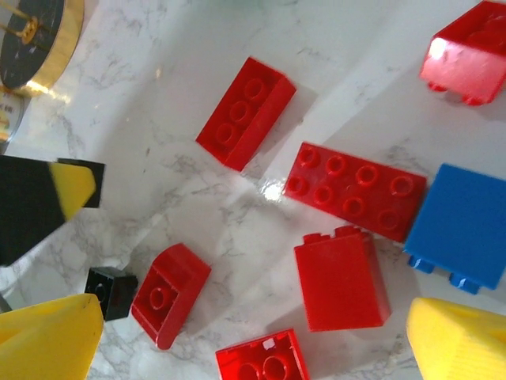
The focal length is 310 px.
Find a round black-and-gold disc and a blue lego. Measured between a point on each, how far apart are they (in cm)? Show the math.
Round black-and-gold disc: pixel (32, 66), depth ≈ 35.7 cm
Blue lego: pixel (457, 235), depth ≈ 11.5 cm
Difference in the image plane ≈ 36.9 cm
Depth difference = 35.7 - 11.5 = 24.2 cm
Total distance = sqrt(difference in the image plane^2 + depth difference^2) = sqrt(36.9^2 + 24.2^2) = 44.1 cm
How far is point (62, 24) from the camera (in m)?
0.343
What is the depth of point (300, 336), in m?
0.170
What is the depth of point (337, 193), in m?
0.152
